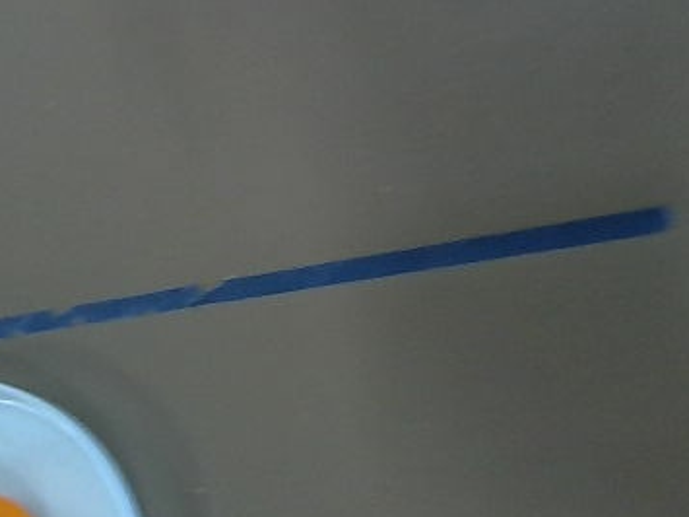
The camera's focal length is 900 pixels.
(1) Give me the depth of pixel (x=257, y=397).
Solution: 39.7cm
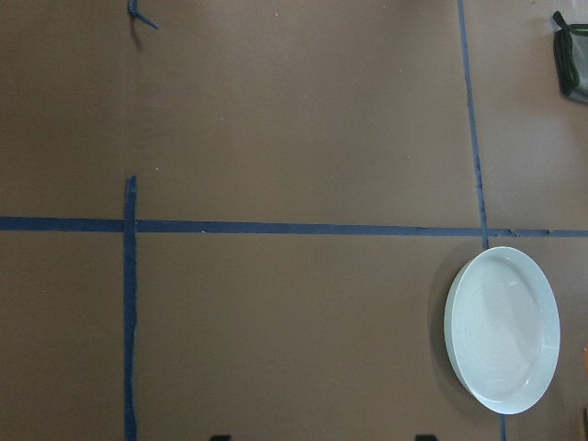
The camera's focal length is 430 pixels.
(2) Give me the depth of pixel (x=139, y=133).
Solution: 34.0cm
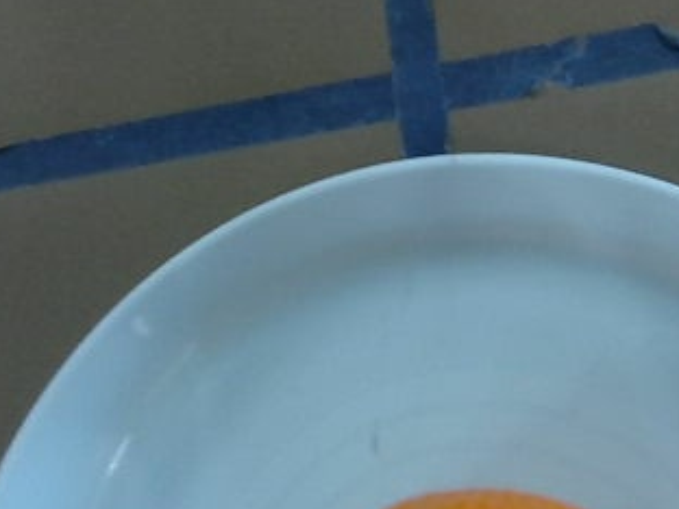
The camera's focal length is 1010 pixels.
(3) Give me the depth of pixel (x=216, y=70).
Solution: 20.8cm
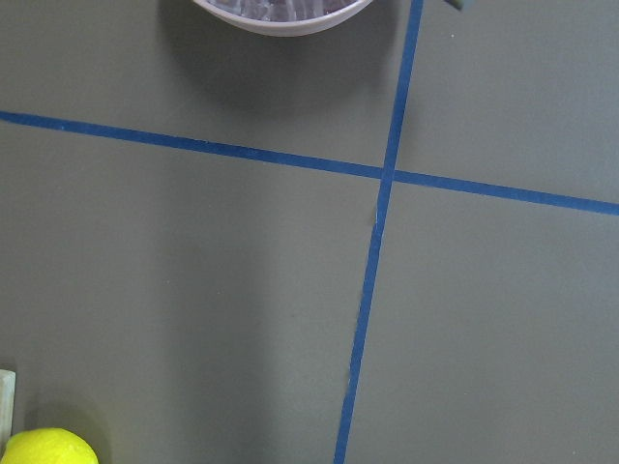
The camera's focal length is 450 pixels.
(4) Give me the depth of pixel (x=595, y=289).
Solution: 39.6cm
